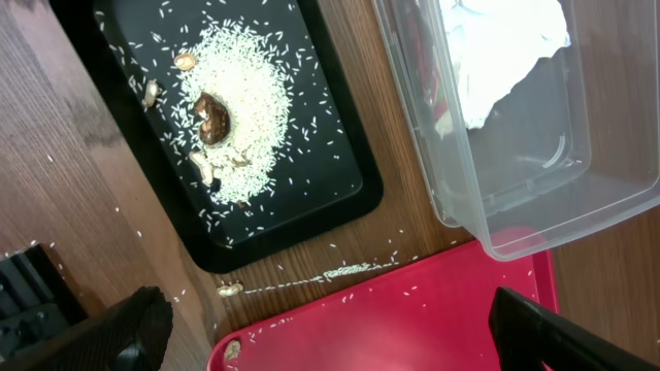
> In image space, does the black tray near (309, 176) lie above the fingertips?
Yes.
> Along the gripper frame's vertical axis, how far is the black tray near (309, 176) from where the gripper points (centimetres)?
Down 6.8 centimeters.
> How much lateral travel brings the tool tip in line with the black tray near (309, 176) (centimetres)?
Left 2.0 centimeters.
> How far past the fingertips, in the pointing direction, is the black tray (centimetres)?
23.8 centimeters.
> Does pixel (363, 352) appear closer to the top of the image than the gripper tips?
No.
